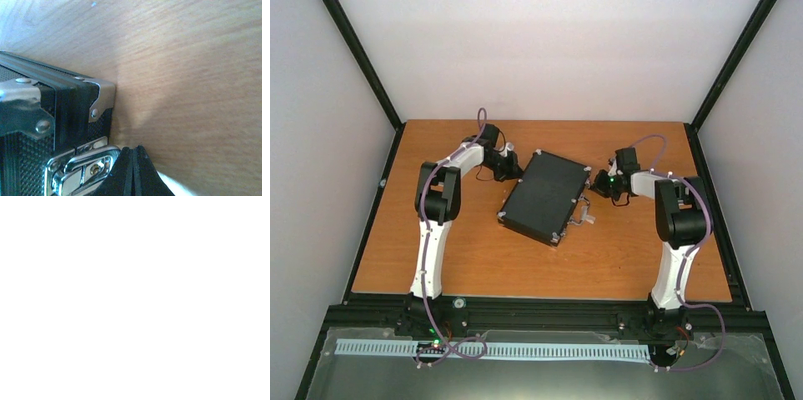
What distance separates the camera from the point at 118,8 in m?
0.092

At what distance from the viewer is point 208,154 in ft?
0.238

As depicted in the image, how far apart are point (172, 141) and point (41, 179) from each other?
0.064 meters

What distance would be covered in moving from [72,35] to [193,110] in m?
0.100

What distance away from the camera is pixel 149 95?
3.43 inches

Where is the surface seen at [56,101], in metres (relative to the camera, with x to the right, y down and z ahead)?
(-0.031, 0.002, 0.066)

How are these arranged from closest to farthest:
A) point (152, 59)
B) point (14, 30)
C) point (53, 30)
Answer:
point (152, 59) < point (53, 30) < point (14, 30)

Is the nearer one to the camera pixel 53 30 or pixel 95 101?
pixel 95 101

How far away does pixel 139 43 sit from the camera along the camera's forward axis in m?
0.086

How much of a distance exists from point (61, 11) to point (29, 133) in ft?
0.341

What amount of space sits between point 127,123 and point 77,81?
0.128 feet

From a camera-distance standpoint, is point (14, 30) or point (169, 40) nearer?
point (169, 40)

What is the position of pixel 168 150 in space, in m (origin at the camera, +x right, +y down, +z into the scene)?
(0.020, 0.028, 0.084)

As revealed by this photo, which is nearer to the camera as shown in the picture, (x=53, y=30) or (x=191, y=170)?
(x=191, y=170)

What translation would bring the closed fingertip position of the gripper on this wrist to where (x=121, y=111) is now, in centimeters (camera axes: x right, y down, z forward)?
(-0.7, -2.5, 0.5)

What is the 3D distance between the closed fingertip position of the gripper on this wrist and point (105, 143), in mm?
18

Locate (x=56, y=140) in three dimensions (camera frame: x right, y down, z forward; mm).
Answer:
(-33, 19, 70)

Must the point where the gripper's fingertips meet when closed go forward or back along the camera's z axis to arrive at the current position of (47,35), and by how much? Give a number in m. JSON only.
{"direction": "forward", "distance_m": 0.045}

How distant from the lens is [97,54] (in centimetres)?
10.6

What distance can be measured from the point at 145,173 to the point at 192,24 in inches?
2.57

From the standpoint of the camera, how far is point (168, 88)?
8.0cm

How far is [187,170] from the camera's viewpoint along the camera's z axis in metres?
0.079

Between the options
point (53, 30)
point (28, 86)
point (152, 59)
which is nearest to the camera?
point (28, 86)

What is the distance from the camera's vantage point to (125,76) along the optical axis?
0.095 metres

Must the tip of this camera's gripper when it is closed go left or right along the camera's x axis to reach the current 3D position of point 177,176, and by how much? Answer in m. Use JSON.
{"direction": "right", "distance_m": 0.023}

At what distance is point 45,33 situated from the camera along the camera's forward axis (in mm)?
142

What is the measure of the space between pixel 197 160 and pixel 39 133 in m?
0.071
